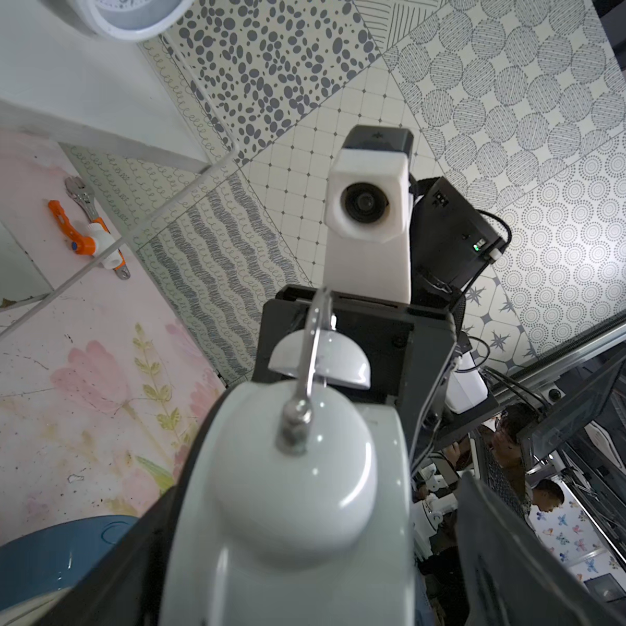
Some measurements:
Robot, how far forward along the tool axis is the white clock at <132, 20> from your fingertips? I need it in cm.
Approximately 16.3 cm.

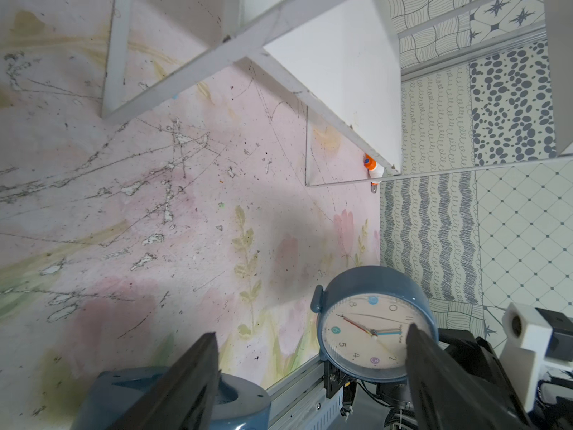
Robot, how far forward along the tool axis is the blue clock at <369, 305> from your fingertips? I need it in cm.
Approximately 11.2 cm.

